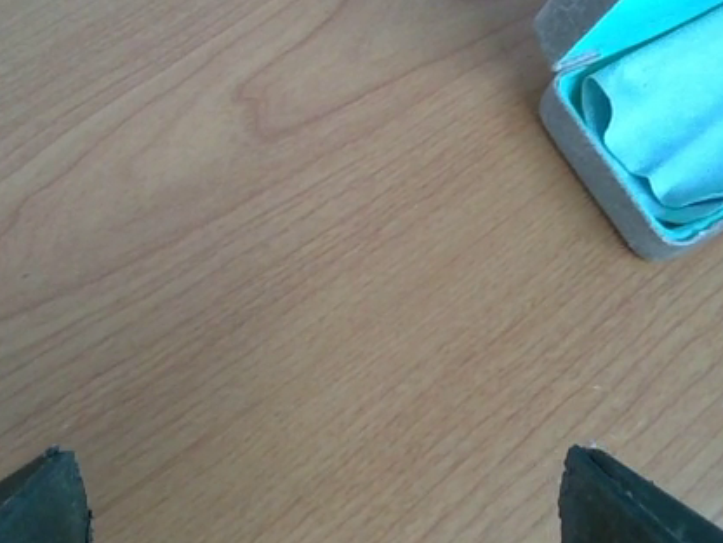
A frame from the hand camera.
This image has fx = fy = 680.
estimated depth of the spot at (80, 294) (centimetres):
18
distance camera to the spot at (285, 65) (centimetres):
22
the spot at (586, 82) depth estimate (centimetres):
21
less depth (the spot at (383, 39) vs the spot at (541, 430)):
spot at (541, 430)
